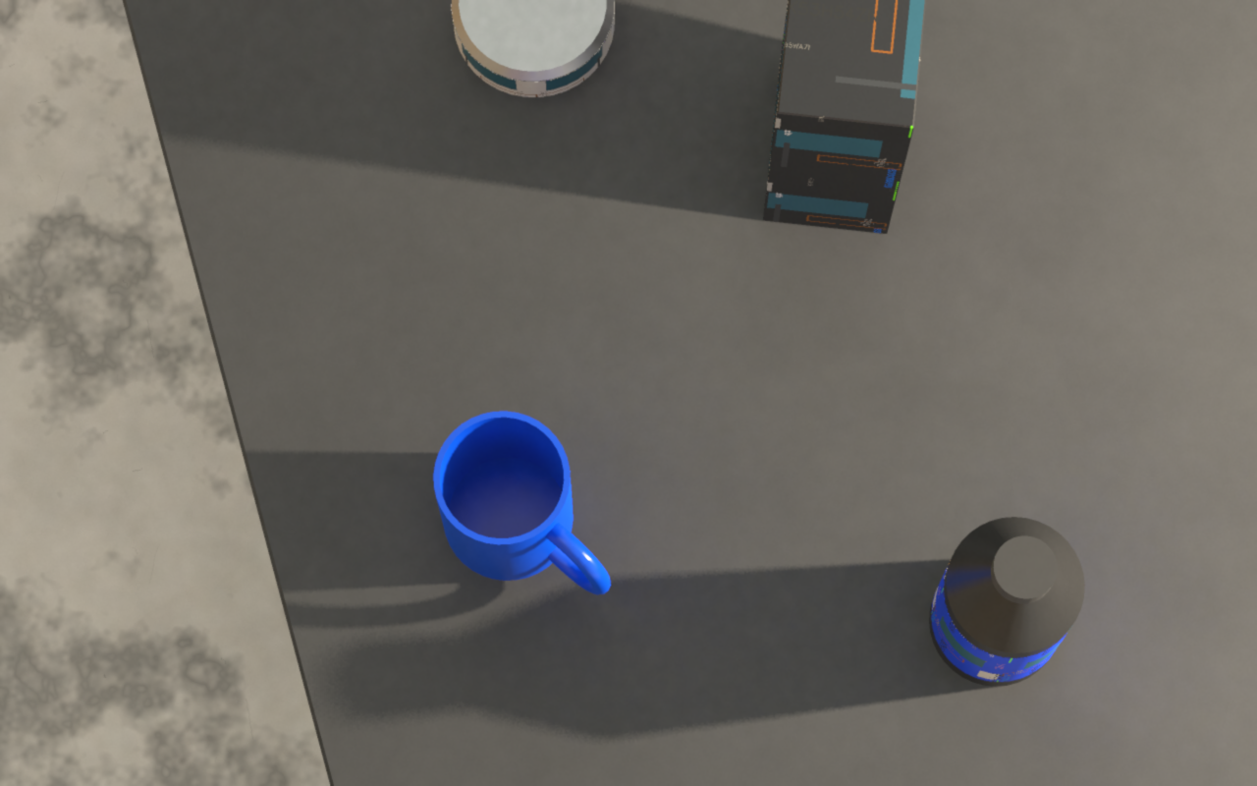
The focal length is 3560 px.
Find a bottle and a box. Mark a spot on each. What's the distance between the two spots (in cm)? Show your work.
Bottle: pixel (1006, 601), depth ≈ 168.1 cm
Box: pixel (844, 112), depth ≈ 168.3 cm
Offset across the image ≈ 24.4 cm
Depth offset = 168.3 − 168.1 = 0.2 cm
Total distance = √(offset across the image² + depth offset²) = √(24.4² + 0.2²) = 24.4 cm
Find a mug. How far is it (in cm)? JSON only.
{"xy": [511, 498], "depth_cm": 181.7}
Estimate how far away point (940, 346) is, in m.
1.84
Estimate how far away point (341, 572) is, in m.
1.81
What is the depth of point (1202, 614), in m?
1.81
